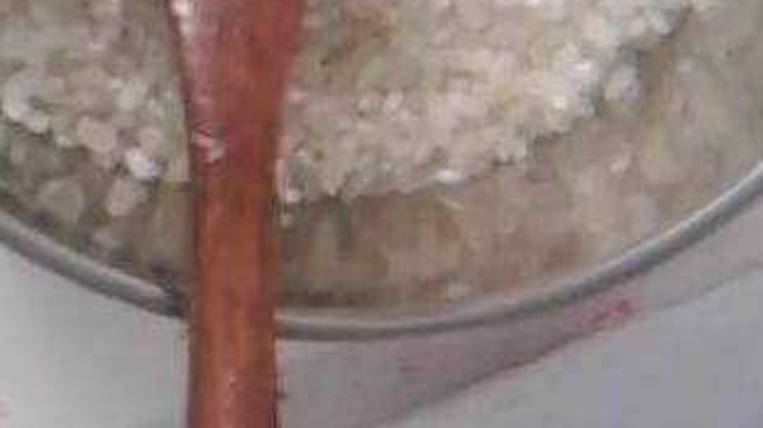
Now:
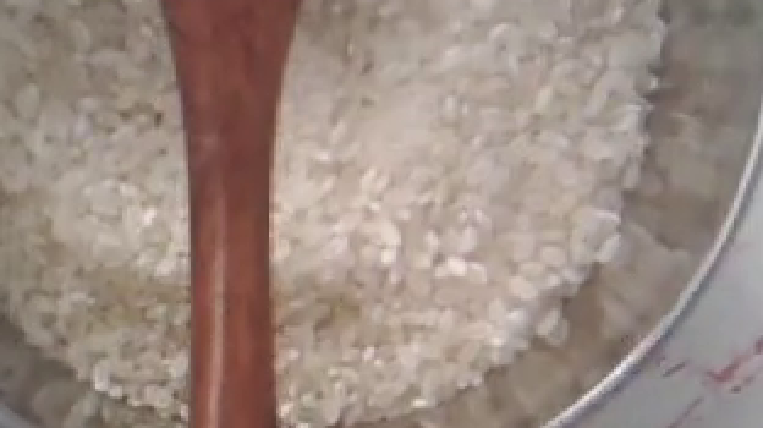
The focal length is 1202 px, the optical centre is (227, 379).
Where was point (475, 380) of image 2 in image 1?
[519, 150]
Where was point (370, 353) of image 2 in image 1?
[395, 101]
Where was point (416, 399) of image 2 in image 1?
[442, 170]
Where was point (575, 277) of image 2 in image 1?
[662, 25]
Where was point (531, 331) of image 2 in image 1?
[599, 92]
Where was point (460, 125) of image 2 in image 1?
out of view
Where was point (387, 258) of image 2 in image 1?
out of view
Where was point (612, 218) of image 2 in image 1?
out of view
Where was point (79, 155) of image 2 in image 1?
out of view
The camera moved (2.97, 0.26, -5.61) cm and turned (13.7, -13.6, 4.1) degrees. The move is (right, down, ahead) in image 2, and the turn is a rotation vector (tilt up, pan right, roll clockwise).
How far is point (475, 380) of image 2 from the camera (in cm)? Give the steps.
In image 1: (519, 150)
Lens distortion: small
With the camera's turn undone = (519, 150) rotated by (-13.7, 13.6, -4.1) degrees = (829, 401)
Disparity in x = 829 - 475 = 354 px
Pixels from centre = 829 - 227 = 602 px
Depth = (focal length * move right - pixels from centre * move ahead) / disparity = (1202 * 2.97 - 602 * (-5.61)) / 354 = (3569.94 - (-3377.22)) / 354 = 6947.16 / 354 = 19.6 cm
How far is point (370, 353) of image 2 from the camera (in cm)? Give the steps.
In image 1: (395, 101)
Lens distortion: small
With the camera's turn undone = (395, 101) rotated by (-13.7, 13.6, -4.1) degrees = (682, 364)
Disparity in x = 682 - 370 = 312 px
Pixels from centre = 682 - 227 = 455 px
Depth = (focal length * move right - pixels from centre * move ahead) / disparity = (1202 * 2.97 - 455 * (-5.61)) / 312 = (3569.94 - (-2552.55)) / 312 = 6122.49 / 312 = 19.6 cm
